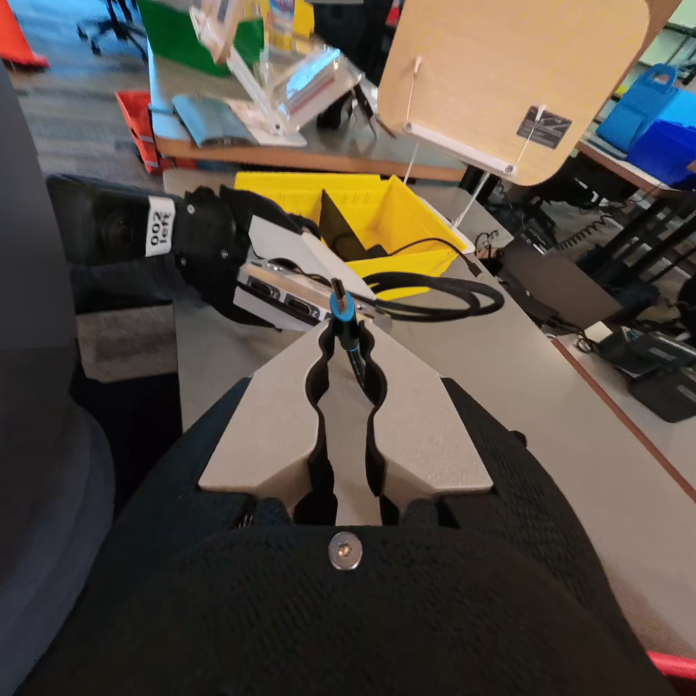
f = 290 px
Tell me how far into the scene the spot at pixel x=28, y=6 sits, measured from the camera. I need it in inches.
119.6 in
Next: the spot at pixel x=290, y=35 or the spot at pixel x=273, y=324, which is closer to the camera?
the spot at pixel x=273, y=324
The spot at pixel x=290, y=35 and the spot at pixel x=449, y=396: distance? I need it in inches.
58.2 in
